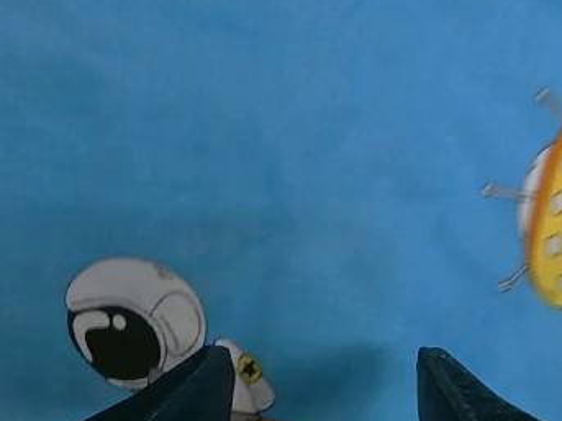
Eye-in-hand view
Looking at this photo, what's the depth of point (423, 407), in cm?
13.7 centimeters
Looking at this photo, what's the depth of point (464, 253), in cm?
16.6 centimeters
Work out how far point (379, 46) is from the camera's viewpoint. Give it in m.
0.164 meters
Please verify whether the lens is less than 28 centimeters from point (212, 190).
yes
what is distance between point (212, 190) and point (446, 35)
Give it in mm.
71 millimeters
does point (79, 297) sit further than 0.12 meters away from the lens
yes
